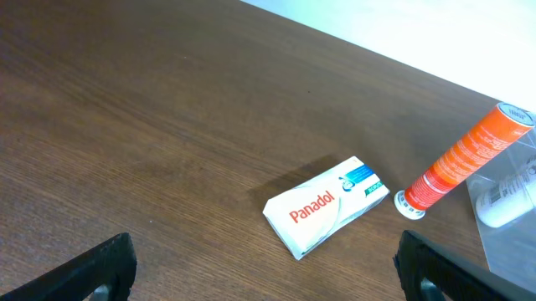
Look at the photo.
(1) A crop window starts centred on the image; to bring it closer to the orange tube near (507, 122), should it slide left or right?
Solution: Right.
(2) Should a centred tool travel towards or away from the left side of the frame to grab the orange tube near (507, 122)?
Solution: Away from.
